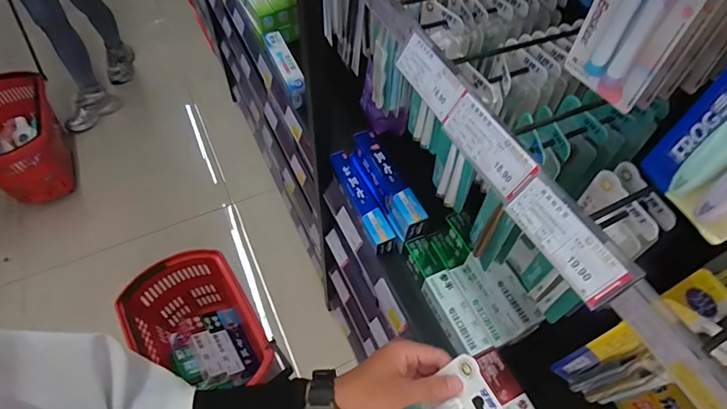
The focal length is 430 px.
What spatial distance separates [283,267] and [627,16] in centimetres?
186.2

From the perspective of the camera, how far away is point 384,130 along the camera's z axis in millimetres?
988

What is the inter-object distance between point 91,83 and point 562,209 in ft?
7.38

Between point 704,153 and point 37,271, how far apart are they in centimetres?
200.8

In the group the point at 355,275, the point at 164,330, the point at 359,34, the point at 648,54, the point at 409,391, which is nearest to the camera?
the point at 648,54

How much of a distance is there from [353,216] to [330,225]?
9.80 inches

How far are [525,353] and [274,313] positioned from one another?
4.969 ft

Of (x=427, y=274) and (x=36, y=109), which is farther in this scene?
(x=36, y=109)

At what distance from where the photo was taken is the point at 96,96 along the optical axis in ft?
6.32

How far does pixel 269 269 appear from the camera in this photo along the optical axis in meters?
2.02

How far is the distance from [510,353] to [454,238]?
219 mm

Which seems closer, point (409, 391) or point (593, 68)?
point (593, 68)

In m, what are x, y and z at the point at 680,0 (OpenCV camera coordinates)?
(0.189, -0.121, 0.256)

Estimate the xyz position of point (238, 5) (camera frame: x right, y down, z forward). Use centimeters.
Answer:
(-36.0, -57.4, 124.1)

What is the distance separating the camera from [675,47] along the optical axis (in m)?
0.28

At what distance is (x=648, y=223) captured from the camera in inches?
14.07

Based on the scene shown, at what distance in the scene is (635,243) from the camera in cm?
37.4

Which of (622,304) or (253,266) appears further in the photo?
(253,266)

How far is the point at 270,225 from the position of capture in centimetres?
194.0

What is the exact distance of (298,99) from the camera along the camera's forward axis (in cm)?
103.0

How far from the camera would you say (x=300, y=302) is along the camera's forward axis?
2.05 metres

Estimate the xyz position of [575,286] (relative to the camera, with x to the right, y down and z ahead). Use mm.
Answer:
(158, 61, 321)

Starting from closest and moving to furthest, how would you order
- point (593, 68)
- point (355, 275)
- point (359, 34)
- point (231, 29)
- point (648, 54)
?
point (648, 54), point (593, 68), point (359, 34), point (355, 275), point (231, 29)
